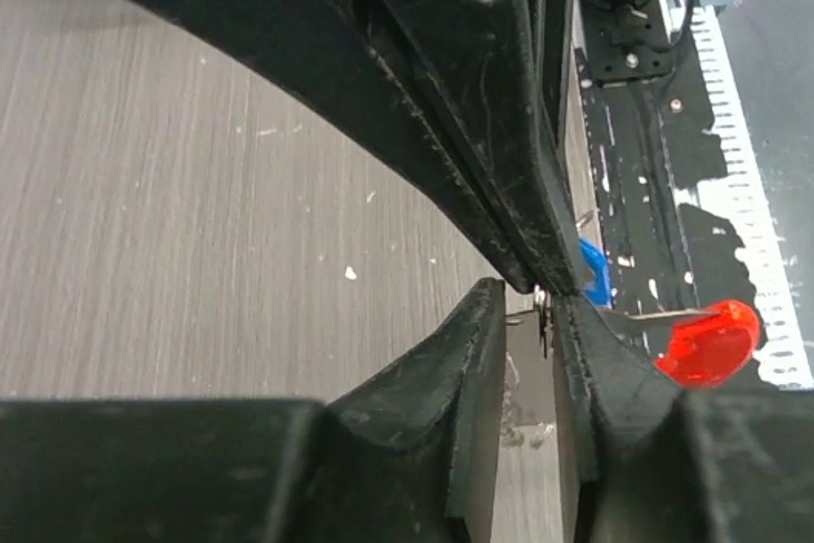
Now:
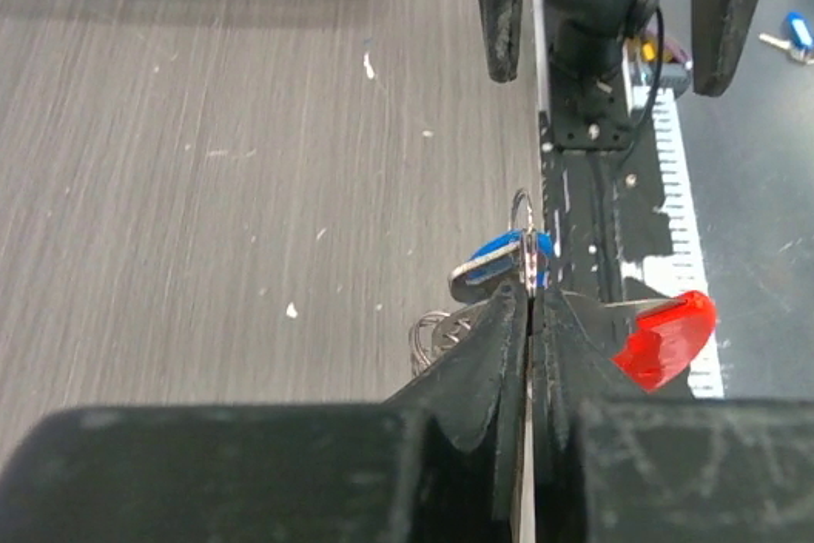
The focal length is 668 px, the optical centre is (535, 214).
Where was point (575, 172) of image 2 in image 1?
[618, 104]
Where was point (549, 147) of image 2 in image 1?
[588, 83]
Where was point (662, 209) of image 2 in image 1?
[712, 130]
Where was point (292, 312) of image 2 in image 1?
[351, 274]
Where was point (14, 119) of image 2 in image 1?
[85, 125]
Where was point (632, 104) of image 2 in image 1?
[670, 26]
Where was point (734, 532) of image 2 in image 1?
on the gripper
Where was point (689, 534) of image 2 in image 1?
on the gripper
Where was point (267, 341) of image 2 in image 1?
[330, 305]
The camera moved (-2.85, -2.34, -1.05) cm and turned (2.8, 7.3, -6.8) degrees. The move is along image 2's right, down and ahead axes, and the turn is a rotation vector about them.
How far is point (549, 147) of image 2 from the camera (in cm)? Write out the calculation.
Match in image 1: (588, 83)
Lens distortion: small
Corrected for the turn = (588, 83) rotated by (-2.8, -7.3, 6.8) degrees = (516, 119)
Shift in x = 516 − 549 = -33 px
Pixels from centre = 516 − 535 = -19 px
Depth = (focal length × move right − pixels from centre × move ahead) ÷ shift = (668 × (-2.85) − (-19) × (-1.05)) ÷ (-33) = (-1903.8 − 19.95) ÷ (-33) = -1923.75 ÷ (-33) = 58.3 cm
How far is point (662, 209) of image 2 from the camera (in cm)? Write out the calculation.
Match in image 1: (712, 130)
Lens distortion: small
Corrected for the turn = (712, 130) rotated by (-2.8, -7.3, 6.8) degrees = (630, 181)
Shift in x = 630 − 662 = -32 px
Pixels from centre = 630 − 535 = 95 px
Depth = (focal length × move right − pixels from centre × move ahead) ÷ shift = (668 × (-2.85) − 95 × (-1.05)) ÷ (-32) = (-1903.8 − (-99.75)) ÷ (-32) = -1804.05 ÷ (-32) = 56.4 cm
